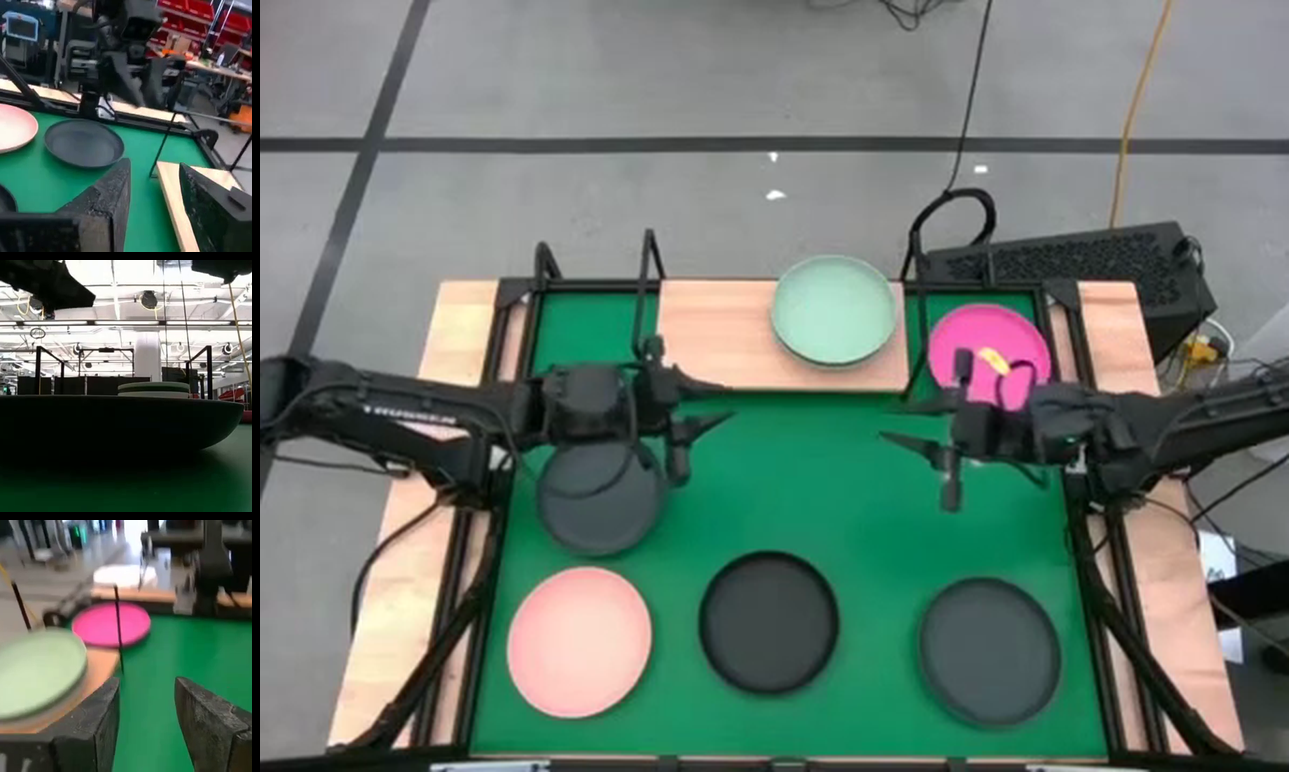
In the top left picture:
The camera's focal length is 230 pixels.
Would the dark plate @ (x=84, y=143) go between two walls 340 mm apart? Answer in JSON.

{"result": true}

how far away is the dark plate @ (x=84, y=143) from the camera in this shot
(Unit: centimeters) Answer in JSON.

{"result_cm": 56.2}

